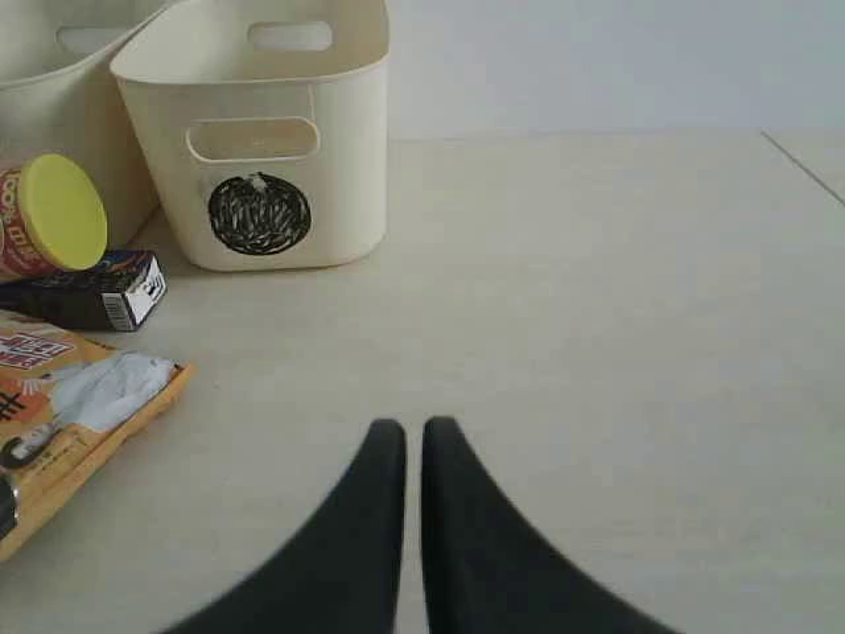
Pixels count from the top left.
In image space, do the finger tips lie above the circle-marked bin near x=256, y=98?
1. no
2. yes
1
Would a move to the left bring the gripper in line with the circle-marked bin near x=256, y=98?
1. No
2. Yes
2
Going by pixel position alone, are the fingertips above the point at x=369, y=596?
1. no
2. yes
2
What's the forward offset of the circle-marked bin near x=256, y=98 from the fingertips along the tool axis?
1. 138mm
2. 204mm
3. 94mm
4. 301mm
4
